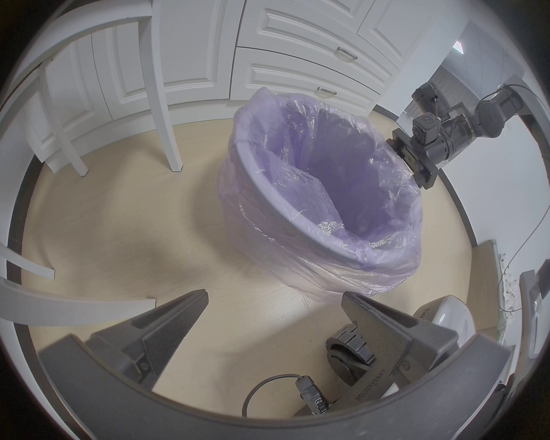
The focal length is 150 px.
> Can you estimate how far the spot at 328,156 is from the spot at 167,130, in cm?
roughly 31.8 cm
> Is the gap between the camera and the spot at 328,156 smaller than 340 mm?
Yes
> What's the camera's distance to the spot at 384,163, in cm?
That's 18.2 cm.
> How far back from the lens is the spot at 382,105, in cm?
Around 126.1 cm.
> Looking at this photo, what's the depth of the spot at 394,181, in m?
Roughly 0.168 m from the viewpoint.
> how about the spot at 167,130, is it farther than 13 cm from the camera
Yes
